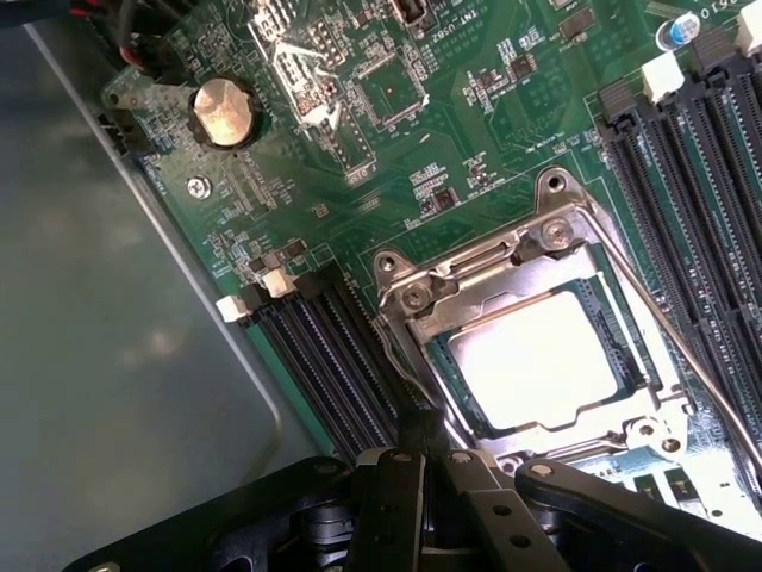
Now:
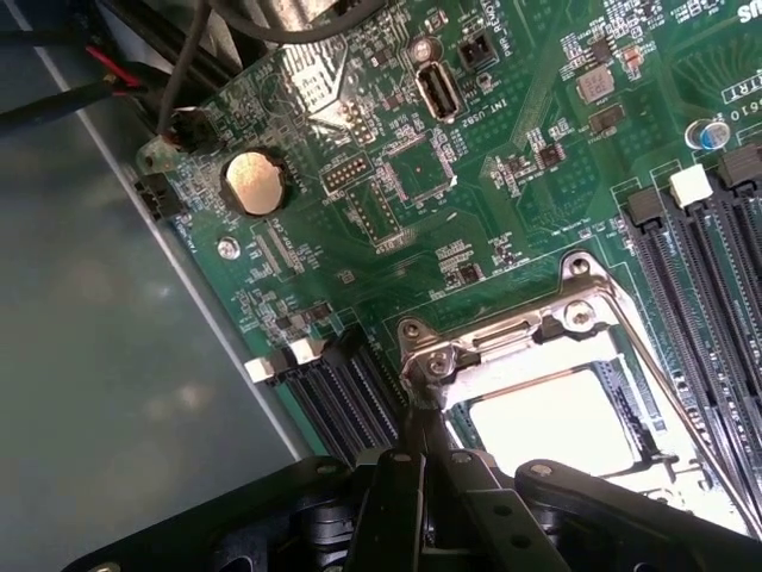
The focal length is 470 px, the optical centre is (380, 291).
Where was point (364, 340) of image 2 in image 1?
[340, 277]
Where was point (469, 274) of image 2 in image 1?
[444, 199]
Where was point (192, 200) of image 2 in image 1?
[160, 138]
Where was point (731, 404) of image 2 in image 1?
[712, 323]
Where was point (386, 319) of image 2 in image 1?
[361, 254]
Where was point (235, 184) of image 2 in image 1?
[203, 113]
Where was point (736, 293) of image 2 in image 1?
[713, 204]
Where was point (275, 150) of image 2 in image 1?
[244, 77]
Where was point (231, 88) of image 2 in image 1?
[197, 14]
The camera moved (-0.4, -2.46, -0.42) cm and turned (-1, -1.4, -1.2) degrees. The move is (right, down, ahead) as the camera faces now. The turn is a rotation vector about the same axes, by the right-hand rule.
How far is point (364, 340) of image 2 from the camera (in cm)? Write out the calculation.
Same point in image 1: (340, 277)
Lens distortion: small
Corrected for the turn = (340, 277) rotated by (1, 1.4, 1.2) degrees = (352, 268)
Shift in y = 268 - 340 = -72 px
Pixels from centre = 268 - 291 = -23 px
Depth = (focal length × move down - pixels from centre × move ahead) / shift = (470 × (-2.46) - (-23) × (-0.42)) / (-72) = (-1156.2 - 9.66) / (-72) = -1165.86 / (-72) = 16.2 cm
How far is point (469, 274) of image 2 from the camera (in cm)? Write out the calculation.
Same point in image 1: (444, 199)
Lens distortion: small
Corrected for the turn = (444, 199) rotated by (1, 1.4, 1.2) degrees = (458, 192)
Shift in y = 192 - 274 = -82 px
Pixels from centre = 192 - 291 = -99 px
Depth = (focal length × move down - pixels from centre × move ahead) / shift = (470 × (-2.46) - (-99) × (-0.42)) / (-82) = (-1156.2 - 41.58) / (-82) = -1197.78 / (-82) = 14.6 cm
